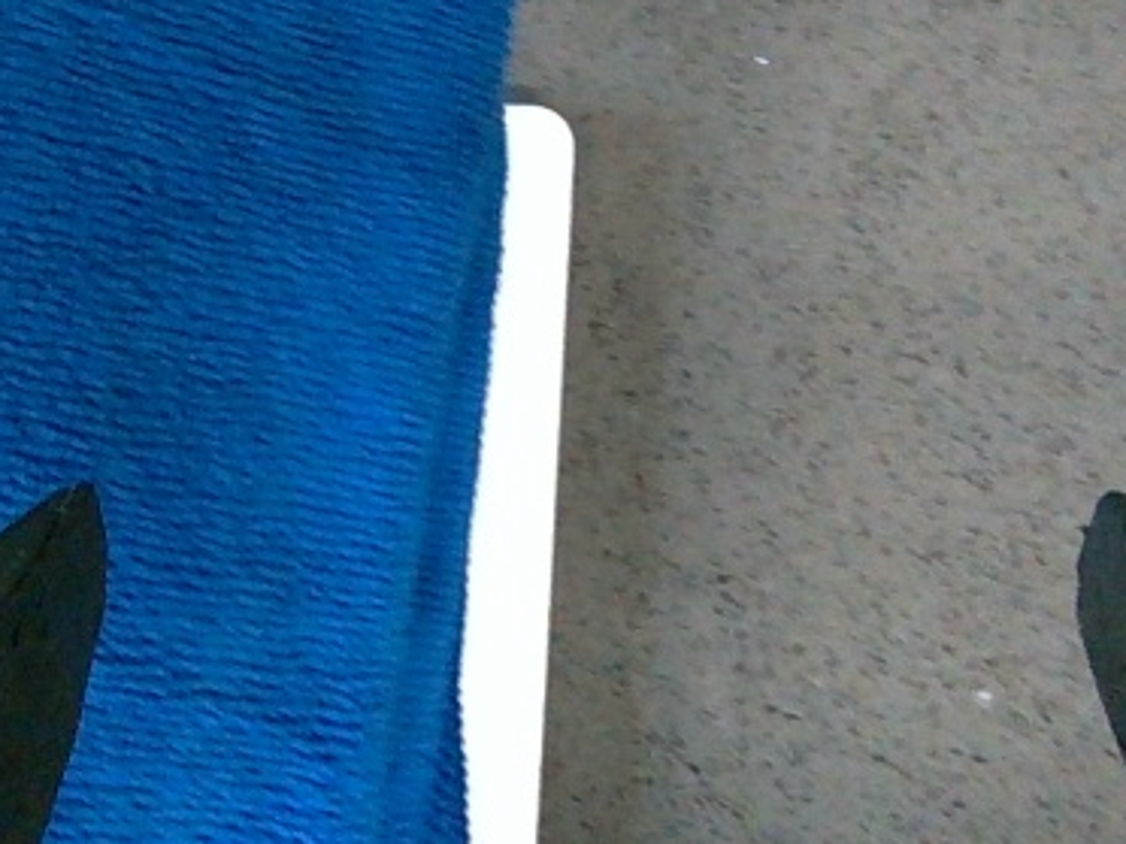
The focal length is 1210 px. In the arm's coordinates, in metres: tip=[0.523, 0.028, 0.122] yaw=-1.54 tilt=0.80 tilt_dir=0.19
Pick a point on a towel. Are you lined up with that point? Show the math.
Towel: pixel (155, 152)
Where the gripper would land if it went straight down: (626, 590)
Error right in the image: about -0.063 m
Error up in the image: about 0.058 m
Image right, in the arm's axes = (cos(yaw), sin(yaw)) = (cos(-1.54), sin(-1.54)) = (0.031, -1.000)
Image up, in the arm's axes = (-sin(yaw), cos(yaw)) = (1.000, 0.031)
Move = error right * image right + error up * image up = -0.063 * (0.031, -1.000) + 0.058 * (1.000, 0.031) = (0.056, 0.065) m
Target = tip + move = (0.523, 0.028) + (0.056, 0.065) = (0.579, 0.093) m
Distance to move = sqrt(0.056^2 + 0.065^2) = 0.086 m
Lined up (within 0.02 m)? 0.086 >= 0.02, so no
